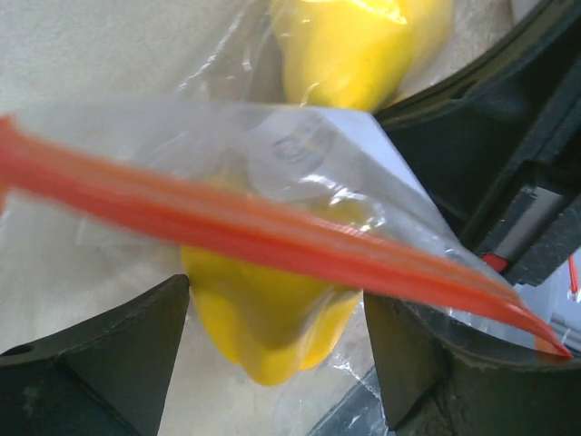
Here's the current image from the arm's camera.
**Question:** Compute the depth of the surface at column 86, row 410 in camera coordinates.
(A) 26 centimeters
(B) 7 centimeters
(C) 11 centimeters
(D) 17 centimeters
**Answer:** B

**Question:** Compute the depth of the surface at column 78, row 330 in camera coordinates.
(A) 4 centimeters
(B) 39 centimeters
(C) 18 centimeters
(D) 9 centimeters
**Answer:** D

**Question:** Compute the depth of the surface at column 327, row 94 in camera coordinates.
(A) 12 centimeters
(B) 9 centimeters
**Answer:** A

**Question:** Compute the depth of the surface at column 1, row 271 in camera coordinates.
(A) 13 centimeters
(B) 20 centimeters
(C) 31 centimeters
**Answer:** A

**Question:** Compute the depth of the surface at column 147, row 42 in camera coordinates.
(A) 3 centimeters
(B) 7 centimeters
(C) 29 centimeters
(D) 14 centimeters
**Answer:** D

